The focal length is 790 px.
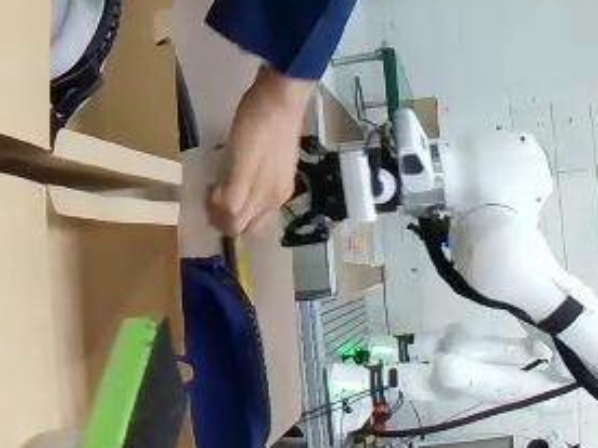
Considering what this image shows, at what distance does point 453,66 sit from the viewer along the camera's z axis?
368.1cm

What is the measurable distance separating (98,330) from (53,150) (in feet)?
0.776

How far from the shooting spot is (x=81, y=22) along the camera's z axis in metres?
0.417

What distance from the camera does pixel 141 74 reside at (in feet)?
1.900

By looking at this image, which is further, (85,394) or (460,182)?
(460,182)

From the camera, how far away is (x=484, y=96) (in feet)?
11.912

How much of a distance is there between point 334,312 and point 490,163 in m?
1.241

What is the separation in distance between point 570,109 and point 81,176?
11.129ft

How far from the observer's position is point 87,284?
58.0 centimetres

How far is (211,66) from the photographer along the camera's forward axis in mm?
908

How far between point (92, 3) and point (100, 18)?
0.035ft

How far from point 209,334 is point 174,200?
18.4 cm

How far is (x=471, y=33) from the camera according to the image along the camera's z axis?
3.672 m

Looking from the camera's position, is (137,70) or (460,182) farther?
(460,182)

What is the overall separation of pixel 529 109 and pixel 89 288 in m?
3.288

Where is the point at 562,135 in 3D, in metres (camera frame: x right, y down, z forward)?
(1.230, -0.401, 3.515)

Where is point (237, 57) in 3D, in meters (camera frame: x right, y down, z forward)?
(-0.083, -0.217, 1.012)

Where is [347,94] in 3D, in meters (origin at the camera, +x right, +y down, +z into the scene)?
(0.148, -0.396, 2.378)

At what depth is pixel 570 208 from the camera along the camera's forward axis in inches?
136.75

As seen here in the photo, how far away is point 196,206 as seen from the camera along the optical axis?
2.733 feet
